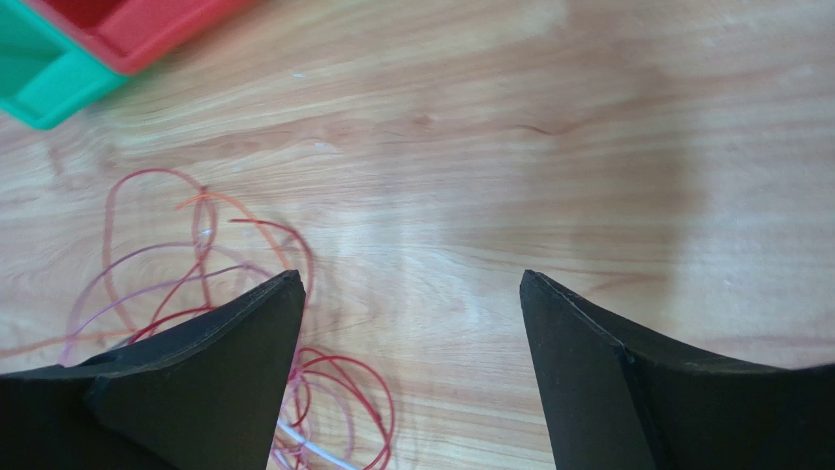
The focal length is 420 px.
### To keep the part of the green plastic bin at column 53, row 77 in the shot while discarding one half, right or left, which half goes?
right

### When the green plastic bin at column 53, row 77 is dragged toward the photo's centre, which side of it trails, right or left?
left

